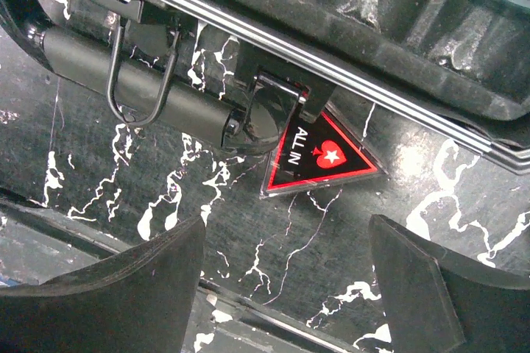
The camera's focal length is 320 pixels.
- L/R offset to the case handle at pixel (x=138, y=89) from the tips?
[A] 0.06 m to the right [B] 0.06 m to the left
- [B] 0.06 m to the left
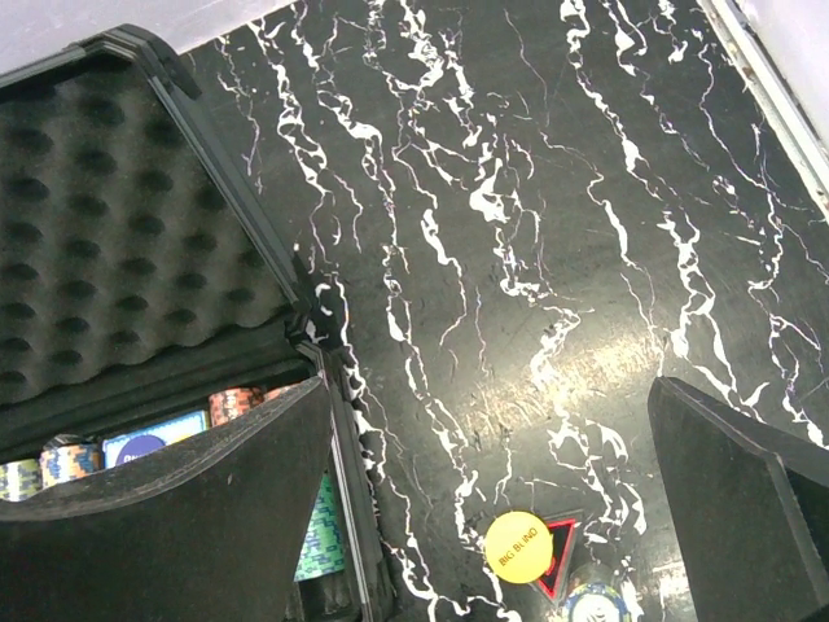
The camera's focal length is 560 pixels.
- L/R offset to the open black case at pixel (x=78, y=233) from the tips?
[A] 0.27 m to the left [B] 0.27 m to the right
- [A] 0.27 m to the left
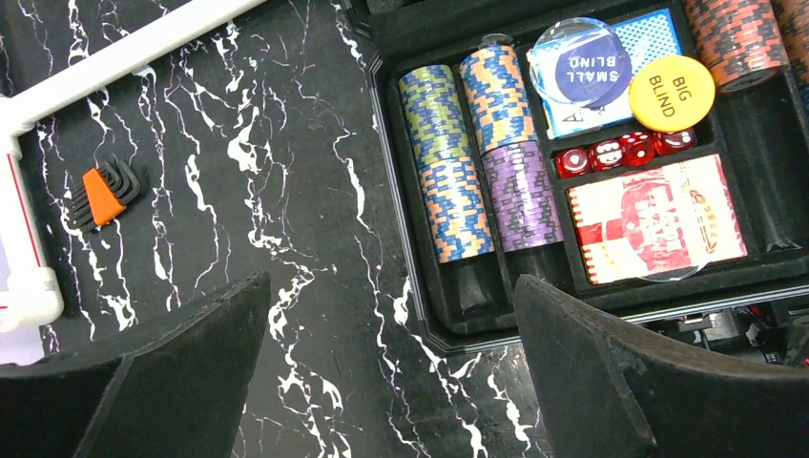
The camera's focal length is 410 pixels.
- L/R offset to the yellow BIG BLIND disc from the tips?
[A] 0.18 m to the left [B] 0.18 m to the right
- [B] 0.18 m to the right
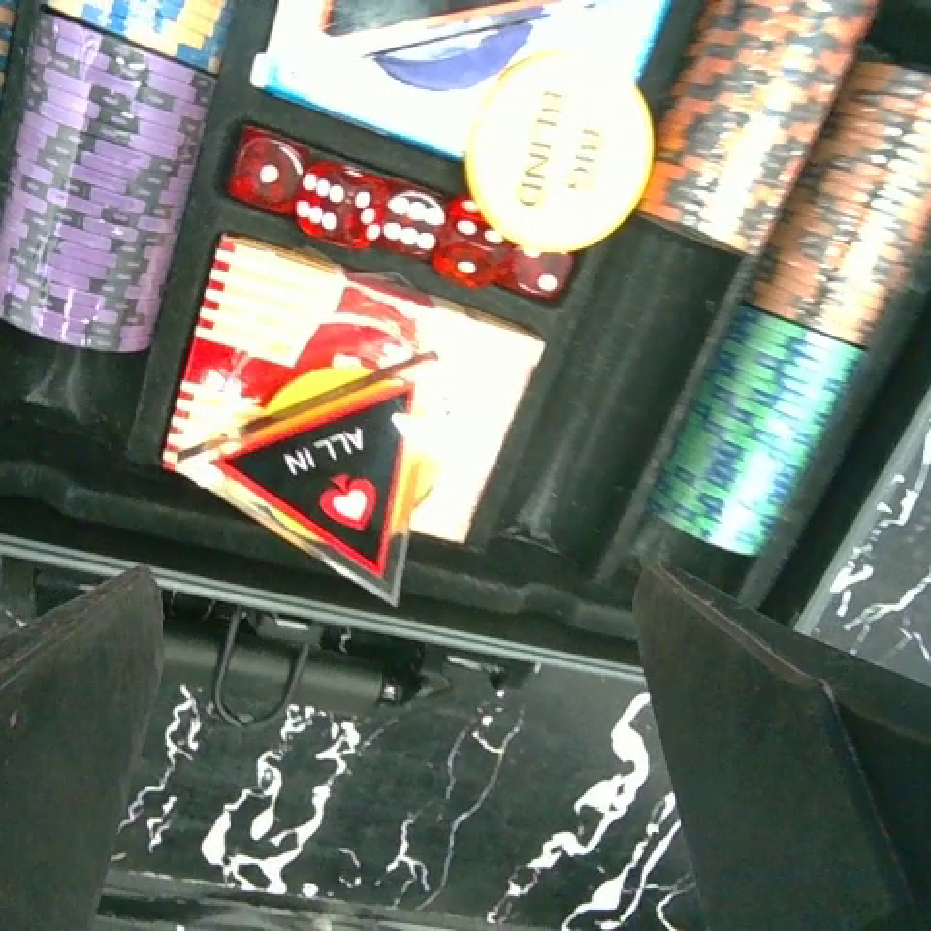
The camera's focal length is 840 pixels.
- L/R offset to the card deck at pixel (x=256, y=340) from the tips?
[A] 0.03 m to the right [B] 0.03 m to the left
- [B] 0.03 m to the left
